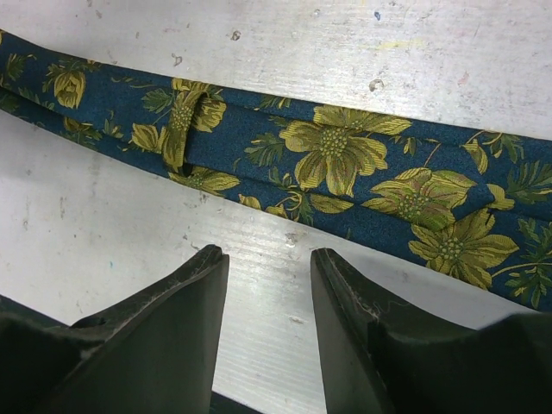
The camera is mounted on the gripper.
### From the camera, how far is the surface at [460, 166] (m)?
0.151 metres

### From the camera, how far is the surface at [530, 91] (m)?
0.149 metres

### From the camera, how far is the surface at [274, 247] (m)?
0.193 metres

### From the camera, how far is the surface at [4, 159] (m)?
0.263 metres

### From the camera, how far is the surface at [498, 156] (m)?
0.145 metres

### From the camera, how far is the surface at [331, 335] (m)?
0.103 metres

